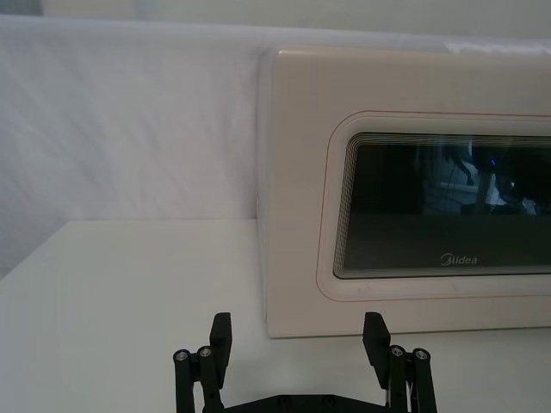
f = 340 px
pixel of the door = (430, 207)
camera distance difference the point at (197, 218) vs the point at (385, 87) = 0.34 m
